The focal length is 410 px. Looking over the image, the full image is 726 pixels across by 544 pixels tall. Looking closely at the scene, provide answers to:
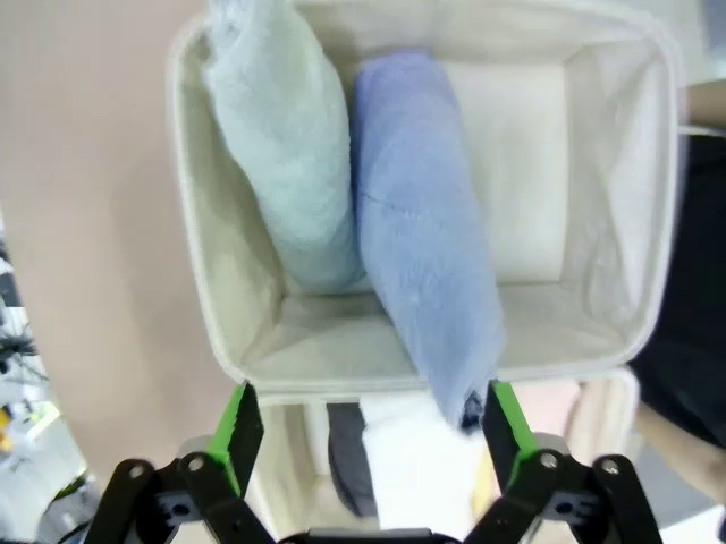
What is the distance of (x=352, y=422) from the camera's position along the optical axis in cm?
32.2

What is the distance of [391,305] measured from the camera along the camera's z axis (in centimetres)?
22.3

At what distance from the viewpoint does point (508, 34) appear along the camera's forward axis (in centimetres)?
21.1

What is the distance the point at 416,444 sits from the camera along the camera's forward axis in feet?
0.878

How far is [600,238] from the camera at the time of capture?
0.896ft

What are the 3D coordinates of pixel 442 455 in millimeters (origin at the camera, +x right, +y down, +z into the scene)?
(57, 125, 275)

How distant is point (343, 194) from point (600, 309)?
8.14 inches

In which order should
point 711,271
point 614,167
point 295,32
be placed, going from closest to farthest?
point 295,32, point 614,167, point 711,271

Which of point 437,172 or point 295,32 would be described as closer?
point 295,32

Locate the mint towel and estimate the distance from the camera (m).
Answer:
(284, 171), 0.203 m

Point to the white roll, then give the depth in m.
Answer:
(413, 475), 0.279 m

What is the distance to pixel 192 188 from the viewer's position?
0.202 metres

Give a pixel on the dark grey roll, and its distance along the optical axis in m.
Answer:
(346, 453), 0.343 m

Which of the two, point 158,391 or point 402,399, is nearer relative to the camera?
point 402,399

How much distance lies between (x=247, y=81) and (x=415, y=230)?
0.107 meters

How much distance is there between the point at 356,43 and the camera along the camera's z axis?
24.5cm

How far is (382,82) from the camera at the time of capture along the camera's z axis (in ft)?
0.755

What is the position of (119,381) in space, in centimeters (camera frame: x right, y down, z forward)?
(-28.9, 11.8, 41.9)

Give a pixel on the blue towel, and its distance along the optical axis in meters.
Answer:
(427, 272), 0.199 meters

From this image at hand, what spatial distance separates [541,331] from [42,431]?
2.662ft

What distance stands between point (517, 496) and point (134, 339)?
42.6 centimetres
